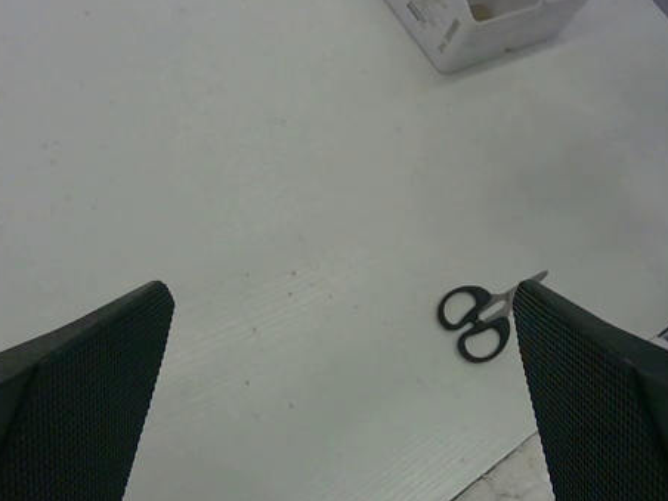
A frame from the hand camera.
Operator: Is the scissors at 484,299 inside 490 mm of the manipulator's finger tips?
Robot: Yep.
